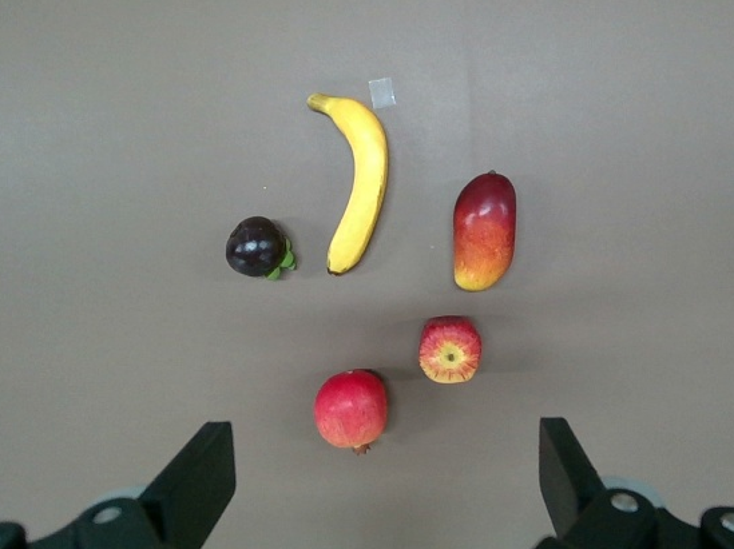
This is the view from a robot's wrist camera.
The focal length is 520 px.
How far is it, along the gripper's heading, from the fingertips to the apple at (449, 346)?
34.2 cm ahead.
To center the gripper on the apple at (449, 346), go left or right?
Hmm, right.
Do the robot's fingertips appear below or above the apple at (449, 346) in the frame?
The robot's fingertips appear below the apple at (449, 346) in the frame.
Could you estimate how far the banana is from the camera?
Roughly 52.5 cm from the viewpoint.
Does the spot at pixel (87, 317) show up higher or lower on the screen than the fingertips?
The spot at pixel (87, 317) is higher in the photo.
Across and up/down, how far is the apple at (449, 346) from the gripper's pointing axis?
The gripper should go 3.7 cm right and 7.8 cm down.
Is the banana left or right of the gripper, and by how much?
That's 6.2 cm left.
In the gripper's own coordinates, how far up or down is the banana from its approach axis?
Should be 15.0 cm up.
